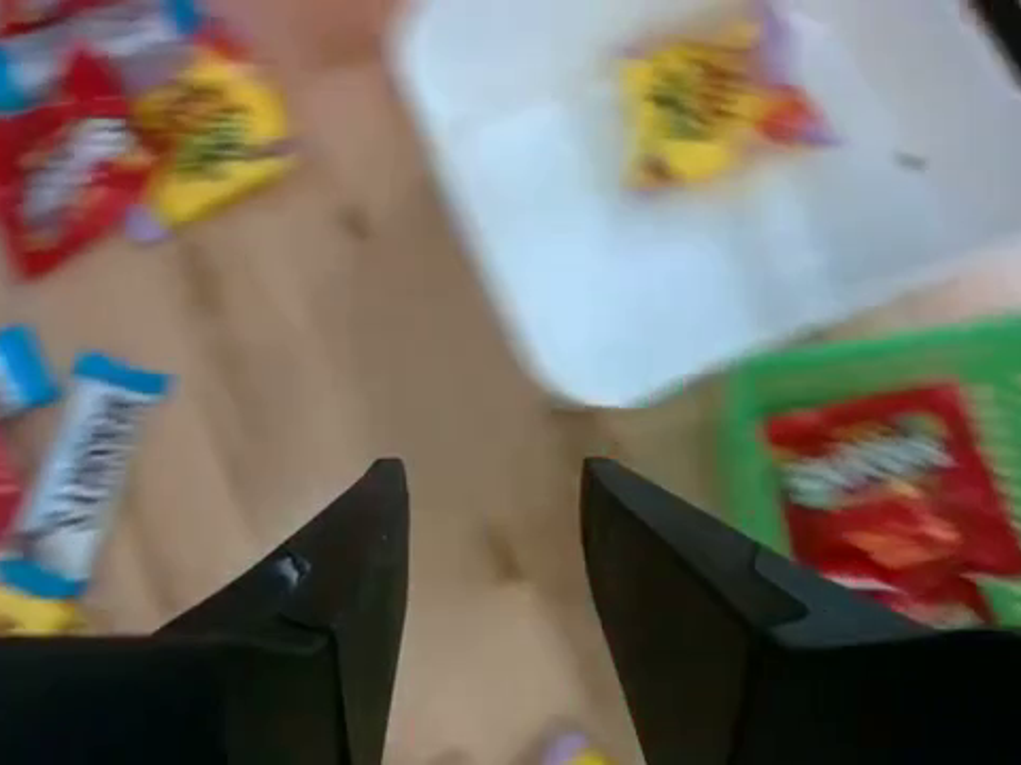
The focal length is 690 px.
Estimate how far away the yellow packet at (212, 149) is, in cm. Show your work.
Physical size ≈ 5.4 cm
Endpoints: (176, 77), (236, 197)
Size in the image = √((236 - 176)² + (197 - 77)²) = 134 px
Distance from the camera = focal length · physical size / size in the image = 690 · 5.4 / 134 = 27.8 cm
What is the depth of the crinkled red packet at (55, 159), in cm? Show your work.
Physical size ≈ 6.0 cm
Endpoints: (25, 113), (104, 232)
Size in the image = √((104 - 25)² + (232 - 113)²) = 143 px
Distance from the camera = focal length · physical size / size in the image = 690 · 6.0 / 143 = 29.0 cm
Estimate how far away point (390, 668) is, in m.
0.084
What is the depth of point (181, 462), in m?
0.265
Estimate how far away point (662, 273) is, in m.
0.268
